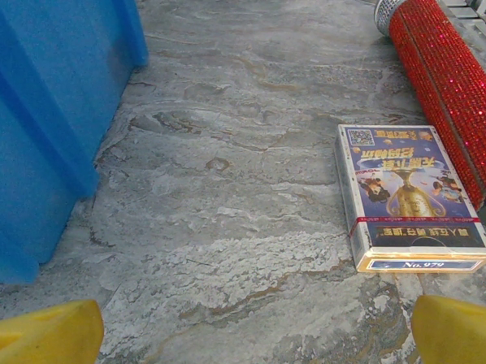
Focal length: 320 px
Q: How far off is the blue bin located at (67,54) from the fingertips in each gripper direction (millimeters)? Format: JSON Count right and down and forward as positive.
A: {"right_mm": -97, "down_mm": -68, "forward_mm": 108}
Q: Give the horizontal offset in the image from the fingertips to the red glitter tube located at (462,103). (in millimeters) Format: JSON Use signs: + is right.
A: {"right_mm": 120}
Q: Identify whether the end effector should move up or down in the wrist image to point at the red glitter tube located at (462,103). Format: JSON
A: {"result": "up"}
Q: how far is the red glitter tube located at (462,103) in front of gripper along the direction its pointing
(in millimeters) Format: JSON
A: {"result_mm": 118}
